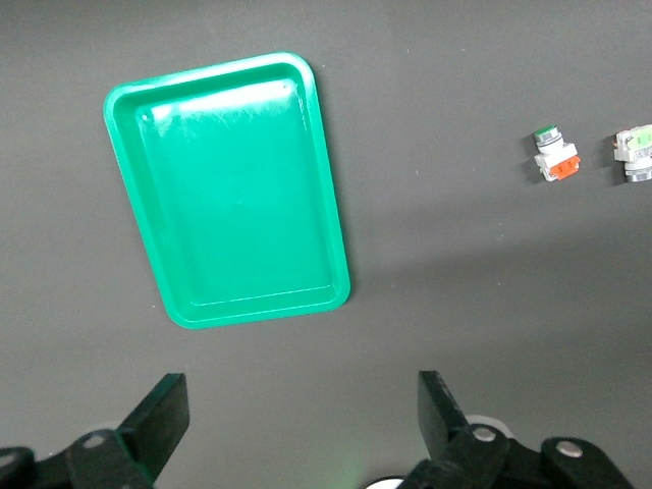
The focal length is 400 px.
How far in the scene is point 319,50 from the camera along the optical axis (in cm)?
47.6

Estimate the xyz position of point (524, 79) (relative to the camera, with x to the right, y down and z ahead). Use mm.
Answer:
(236, -204, 473)

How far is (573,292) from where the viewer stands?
1.806ft

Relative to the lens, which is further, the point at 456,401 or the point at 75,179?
the point at 456,401

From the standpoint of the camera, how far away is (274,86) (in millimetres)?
491

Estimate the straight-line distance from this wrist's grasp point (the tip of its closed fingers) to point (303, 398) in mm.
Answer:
497

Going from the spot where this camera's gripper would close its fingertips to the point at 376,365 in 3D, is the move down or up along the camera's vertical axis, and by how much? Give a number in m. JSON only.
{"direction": "down", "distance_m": 0.115}

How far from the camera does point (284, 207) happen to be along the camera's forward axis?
0.535 meters

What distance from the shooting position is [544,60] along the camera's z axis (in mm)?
466

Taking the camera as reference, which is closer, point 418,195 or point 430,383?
point 430,383

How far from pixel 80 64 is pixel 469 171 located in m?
0.512

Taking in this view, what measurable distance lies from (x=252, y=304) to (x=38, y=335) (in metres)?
0.357

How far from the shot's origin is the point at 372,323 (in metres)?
0.581

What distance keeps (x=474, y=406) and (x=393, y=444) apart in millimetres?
145

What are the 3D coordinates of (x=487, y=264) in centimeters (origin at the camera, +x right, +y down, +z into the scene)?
(21.9, 2.1, 54.5)

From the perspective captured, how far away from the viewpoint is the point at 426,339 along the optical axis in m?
0.584

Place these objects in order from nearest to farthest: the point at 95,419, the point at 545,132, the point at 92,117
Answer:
the point at 545,132, the point at 92,117, the point at 95,419

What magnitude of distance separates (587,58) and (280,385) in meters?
0.605

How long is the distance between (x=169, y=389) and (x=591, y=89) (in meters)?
0.557

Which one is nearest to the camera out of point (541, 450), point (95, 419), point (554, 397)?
point (541, 450)

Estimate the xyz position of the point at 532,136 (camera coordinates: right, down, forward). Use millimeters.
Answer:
(255, -142, 492)

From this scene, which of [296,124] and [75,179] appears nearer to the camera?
[296,124]

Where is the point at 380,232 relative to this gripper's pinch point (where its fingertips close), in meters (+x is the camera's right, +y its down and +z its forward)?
(0.080, -0.084, 0.375)

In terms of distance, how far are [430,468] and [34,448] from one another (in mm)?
863

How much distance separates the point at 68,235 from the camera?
1.853ft

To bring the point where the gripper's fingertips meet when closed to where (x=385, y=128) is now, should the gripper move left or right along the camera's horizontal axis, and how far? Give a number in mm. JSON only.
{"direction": "right", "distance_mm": 82}

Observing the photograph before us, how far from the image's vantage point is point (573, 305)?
55.6 centimetres
